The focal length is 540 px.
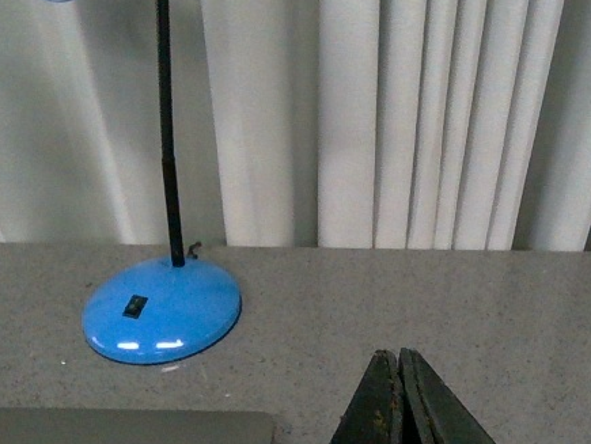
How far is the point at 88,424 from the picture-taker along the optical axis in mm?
389

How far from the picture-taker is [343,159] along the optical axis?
0.536 m

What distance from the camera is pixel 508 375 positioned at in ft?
1.371

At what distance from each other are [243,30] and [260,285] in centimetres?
23.7

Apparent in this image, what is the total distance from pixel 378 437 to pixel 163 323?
411 millimetres

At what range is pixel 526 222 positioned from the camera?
1.945ft

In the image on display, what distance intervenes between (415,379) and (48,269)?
0.566 metres

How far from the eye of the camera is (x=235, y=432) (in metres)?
0.376

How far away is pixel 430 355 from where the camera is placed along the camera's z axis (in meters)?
0.444

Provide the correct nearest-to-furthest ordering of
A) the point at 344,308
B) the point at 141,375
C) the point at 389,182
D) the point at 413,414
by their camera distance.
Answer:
the point at 413,414 < the point at 141,375 < the point at 344,308 < the point at 389,182

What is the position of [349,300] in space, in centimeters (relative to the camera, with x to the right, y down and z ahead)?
(5.2, 7.5, 51.1)

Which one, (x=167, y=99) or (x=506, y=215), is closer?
(x=167, y=99)

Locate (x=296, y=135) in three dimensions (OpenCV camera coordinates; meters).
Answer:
(0.002, -0.090, 0.568)

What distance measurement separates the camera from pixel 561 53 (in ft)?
1.629

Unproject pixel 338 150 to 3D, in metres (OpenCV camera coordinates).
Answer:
(0.043, -0.070, 0.532)

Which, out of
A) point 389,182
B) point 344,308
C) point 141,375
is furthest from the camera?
point 389,182

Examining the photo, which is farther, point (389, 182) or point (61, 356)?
point (389, 182)

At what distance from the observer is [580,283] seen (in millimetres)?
520

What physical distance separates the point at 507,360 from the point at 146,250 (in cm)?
38.8

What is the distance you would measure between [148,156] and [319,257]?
0.205 m

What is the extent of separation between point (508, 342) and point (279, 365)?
0.198m

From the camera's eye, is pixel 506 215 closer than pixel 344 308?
No

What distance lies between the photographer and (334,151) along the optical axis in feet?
1.753
